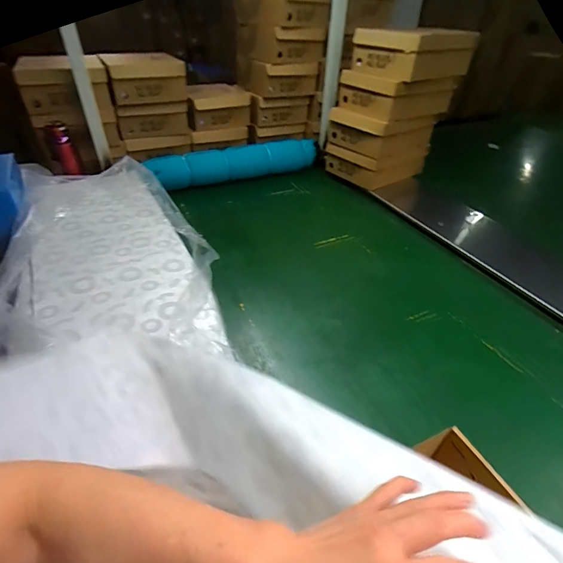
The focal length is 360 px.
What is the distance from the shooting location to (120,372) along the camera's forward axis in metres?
0.514

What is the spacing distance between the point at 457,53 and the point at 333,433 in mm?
1295

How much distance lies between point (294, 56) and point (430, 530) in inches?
63.75

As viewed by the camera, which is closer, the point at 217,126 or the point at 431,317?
the point at 431,317

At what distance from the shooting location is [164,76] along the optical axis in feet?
4.305

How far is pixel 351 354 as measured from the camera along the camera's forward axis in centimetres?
74.1

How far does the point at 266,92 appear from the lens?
147.7 cm

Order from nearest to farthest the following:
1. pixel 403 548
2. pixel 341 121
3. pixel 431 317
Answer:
pixel 403 548
pixel 431 317
pixel 341 121

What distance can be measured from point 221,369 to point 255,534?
218mm

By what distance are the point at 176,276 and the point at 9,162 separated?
2.090ft

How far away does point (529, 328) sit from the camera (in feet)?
2.824

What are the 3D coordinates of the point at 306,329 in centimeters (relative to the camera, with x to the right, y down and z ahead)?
(5.6, 10.5, 78.6)

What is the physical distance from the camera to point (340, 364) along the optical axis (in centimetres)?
72.5

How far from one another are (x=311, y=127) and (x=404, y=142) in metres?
0.505

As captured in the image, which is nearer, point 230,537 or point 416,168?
point 230,537

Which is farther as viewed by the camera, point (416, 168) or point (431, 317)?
point (416, 168)

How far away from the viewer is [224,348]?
59.6cm

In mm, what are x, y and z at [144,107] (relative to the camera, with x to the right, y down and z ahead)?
(-521, -661, 1365)

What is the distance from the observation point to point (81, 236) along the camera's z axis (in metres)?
0.855

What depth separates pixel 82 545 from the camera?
24.9 centimetres

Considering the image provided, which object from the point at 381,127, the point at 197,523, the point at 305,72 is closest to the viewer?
the point at 197,523

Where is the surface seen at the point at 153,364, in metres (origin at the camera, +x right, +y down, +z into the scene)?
(-0.187, 0.121, 0.527)

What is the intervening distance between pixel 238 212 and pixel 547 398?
106.0 centimetres
